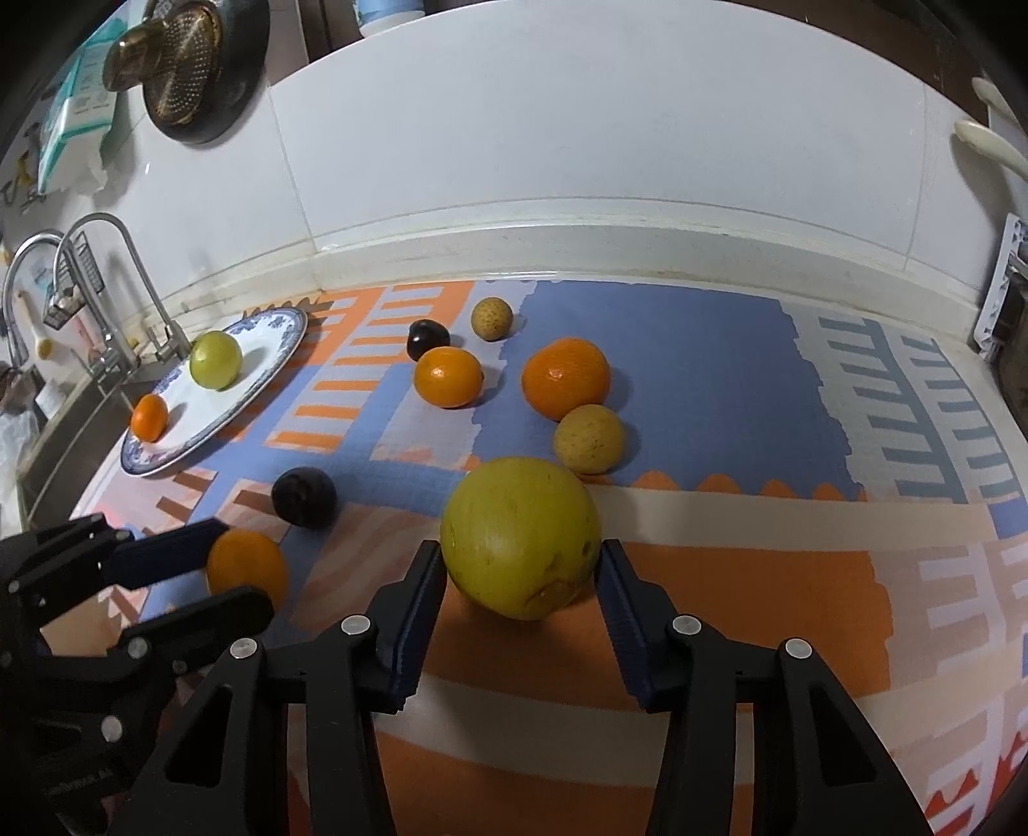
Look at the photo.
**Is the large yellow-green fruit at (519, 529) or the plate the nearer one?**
Looks like the large yellow-green fruit.

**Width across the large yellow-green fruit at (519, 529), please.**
About 4.5cm.

